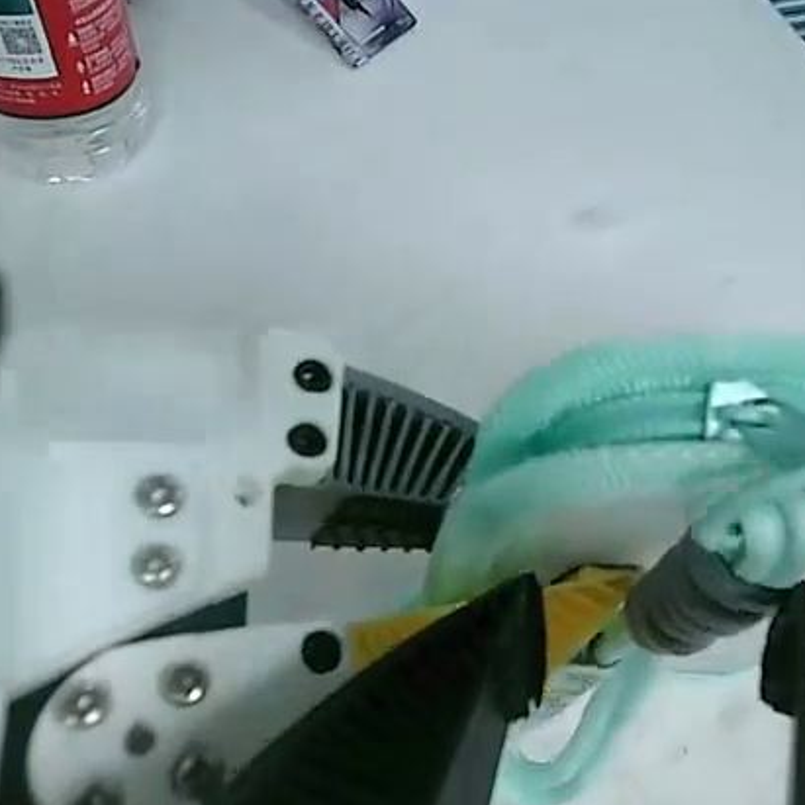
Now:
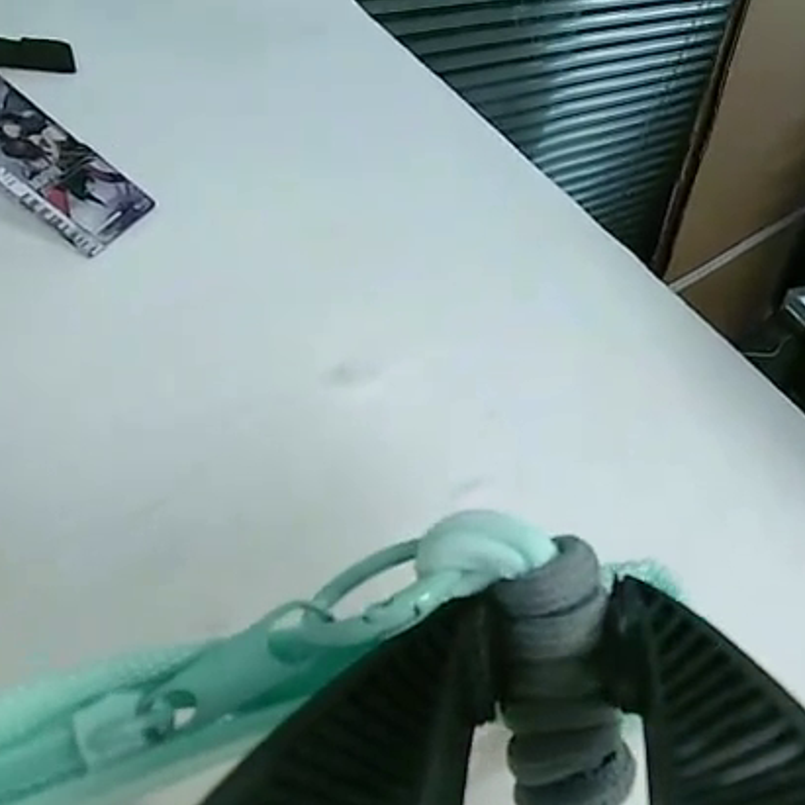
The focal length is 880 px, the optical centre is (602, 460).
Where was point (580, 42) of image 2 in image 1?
out of view
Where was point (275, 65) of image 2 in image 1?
out of view
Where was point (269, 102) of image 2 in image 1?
out of view
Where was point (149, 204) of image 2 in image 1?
[411, 22]
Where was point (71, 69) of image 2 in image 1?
out of view
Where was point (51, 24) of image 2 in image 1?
out of view
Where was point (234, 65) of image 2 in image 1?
out of view
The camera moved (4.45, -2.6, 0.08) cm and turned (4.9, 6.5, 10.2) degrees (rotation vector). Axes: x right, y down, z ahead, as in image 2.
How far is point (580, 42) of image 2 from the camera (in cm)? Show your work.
Same point in image 1: out of view, so can't triangulate
Depth by eye ≈ 100.0 cm
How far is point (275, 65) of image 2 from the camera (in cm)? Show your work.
Same point in image 1: out of view, so can't triangulate
Depth by eye ≈ 50.8 cm
